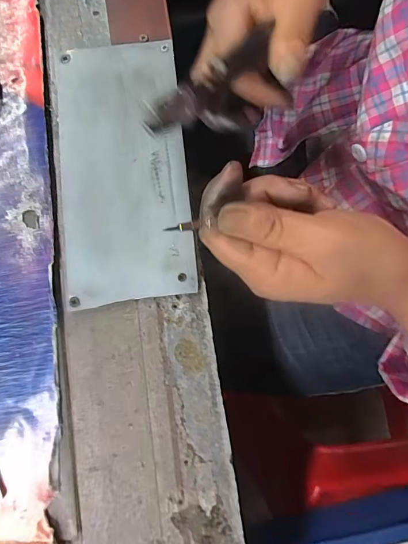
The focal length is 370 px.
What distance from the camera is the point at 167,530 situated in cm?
26.6

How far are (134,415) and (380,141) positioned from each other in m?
0.252

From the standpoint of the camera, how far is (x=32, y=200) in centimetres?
25.7

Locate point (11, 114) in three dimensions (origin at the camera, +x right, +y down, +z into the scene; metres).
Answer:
(-0.153, -0.125, 0.257)

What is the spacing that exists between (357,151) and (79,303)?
229mm

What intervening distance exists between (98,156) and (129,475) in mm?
220

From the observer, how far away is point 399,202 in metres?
0.270

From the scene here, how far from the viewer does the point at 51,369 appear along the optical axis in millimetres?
256

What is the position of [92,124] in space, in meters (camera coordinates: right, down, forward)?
(-0.086, -0.113, 0.257)

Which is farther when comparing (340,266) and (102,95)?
(102,95)

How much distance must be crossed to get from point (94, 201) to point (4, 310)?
102 mm

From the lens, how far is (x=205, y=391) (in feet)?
0.895

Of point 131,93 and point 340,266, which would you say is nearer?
point 340,266

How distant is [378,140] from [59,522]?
32.9 centimetres

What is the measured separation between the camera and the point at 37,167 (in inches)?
10.12

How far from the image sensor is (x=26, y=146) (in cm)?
26.0

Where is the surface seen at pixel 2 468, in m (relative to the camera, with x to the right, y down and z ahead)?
(-0.138, 0.130, 0.254)

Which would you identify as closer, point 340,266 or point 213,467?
point 340,266

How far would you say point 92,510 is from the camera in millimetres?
261

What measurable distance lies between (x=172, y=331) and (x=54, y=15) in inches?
10.81

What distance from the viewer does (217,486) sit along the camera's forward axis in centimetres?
27.0
